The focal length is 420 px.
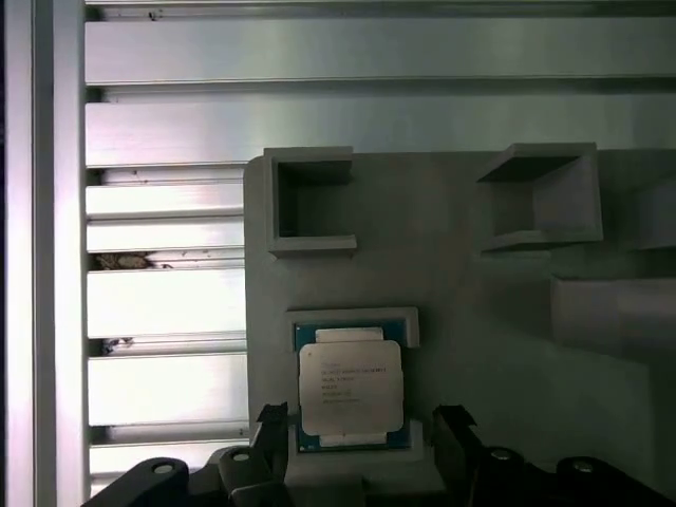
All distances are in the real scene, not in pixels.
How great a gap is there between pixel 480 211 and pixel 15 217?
8.45 inches

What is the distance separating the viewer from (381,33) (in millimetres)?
201

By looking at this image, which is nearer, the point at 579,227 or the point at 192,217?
the point at 579,227

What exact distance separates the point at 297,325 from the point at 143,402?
82mm

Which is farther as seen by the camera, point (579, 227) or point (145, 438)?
point (145, 438)

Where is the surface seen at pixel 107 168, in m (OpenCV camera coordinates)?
(-0.108, -0.042, 0.195)

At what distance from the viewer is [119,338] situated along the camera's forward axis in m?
0.192

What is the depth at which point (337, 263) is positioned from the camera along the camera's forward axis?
0.190 m

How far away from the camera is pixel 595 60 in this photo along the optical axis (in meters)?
0.205

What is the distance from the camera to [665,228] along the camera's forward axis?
172 mm

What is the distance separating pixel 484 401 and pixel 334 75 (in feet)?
0.553

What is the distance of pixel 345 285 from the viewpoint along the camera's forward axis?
19.0 centimetres

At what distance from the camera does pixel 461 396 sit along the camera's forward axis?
0.624ft

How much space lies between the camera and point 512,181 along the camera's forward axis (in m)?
0.193

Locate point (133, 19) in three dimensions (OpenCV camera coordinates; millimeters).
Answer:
(-99, -116, 201)

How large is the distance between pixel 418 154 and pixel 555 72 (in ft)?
0.272

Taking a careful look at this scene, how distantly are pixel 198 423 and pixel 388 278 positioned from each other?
0.110 meters

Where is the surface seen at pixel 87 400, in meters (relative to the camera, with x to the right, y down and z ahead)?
(-0.115, 0.065, 0.189)

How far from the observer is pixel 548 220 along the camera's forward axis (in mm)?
183

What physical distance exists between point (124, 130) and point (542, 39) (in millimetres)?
207
